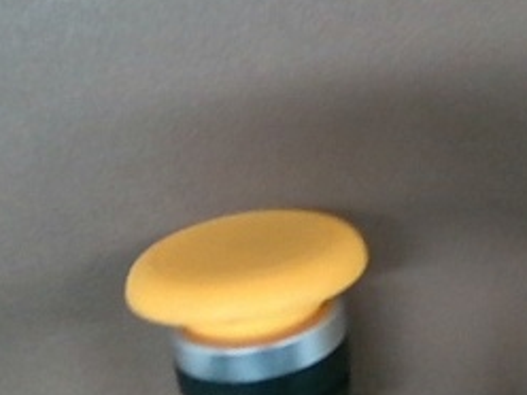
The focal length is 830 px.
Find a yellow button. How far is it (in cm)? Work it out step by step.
Position in the image: (251, 277)
Edges: (128, 278), (358, 278)
Apparent span = 358 − 128 = 230 px
Physical span ≈ 3.8 cm
Distance = focal length × physical span / apparent span = 830 × 3.8 / 230 = 13.7 cm
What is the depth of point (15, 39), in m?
0.146
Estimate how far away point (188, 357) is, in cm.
13.2
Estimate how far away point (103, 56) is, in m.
0.147
